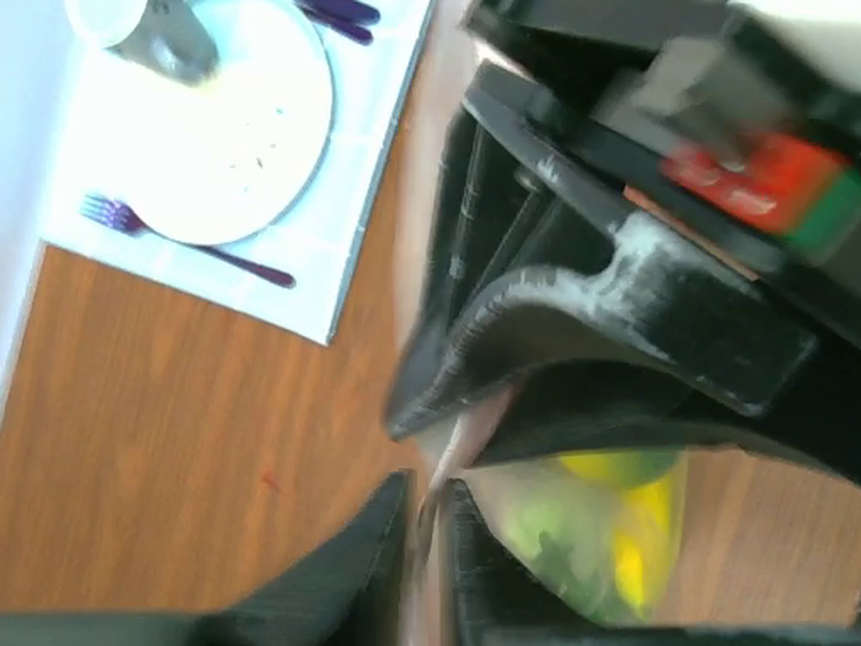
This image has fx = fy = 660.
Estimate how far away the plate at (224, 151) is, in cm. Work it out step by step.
True size ≈ 20.8 cm
Opposite edges: (163, 235), (296, 8)
Size in the image = sqrt((296 - 163)^2 + (235 - 8)^2) = 263 px
Depth = focal length * true size / size in the image = 660 * 20.8 / 263 = 52.2 cm
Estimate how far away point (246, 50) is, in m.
0.522
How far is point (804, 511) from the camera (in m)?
0.405
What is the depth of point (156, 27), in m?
0.458
